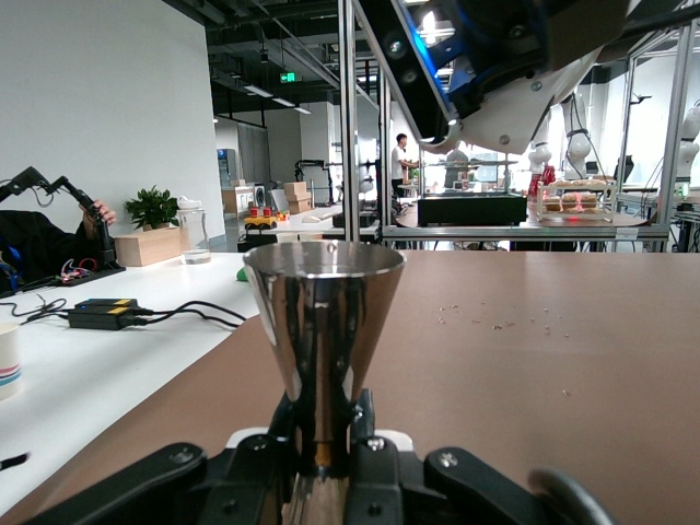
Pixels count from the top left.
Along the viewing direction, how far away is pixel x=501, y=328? 26.7 in
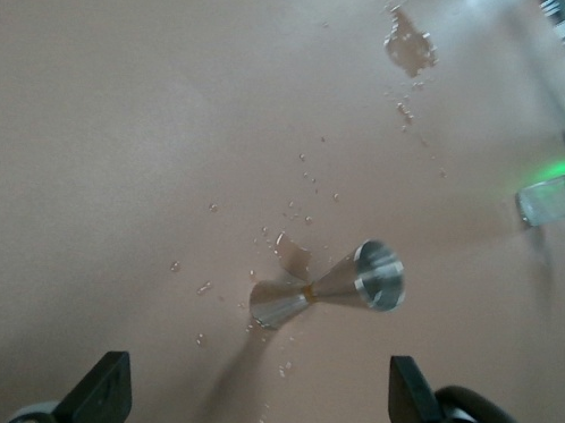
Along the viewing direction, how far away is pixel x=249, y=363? 13.2 in
